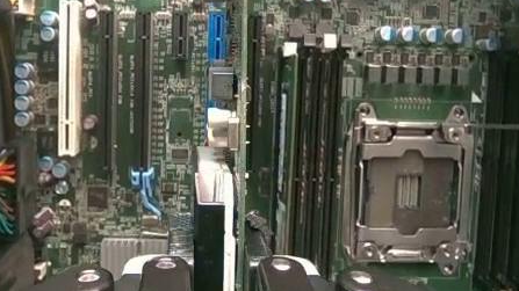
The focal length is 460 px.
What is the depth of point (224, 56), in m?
0.258
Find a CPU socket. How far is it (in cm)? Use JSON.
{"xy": [408, 168], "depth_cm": 26.6}
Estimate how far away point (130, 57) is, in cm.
26.2
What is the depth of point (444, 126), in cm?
26.3
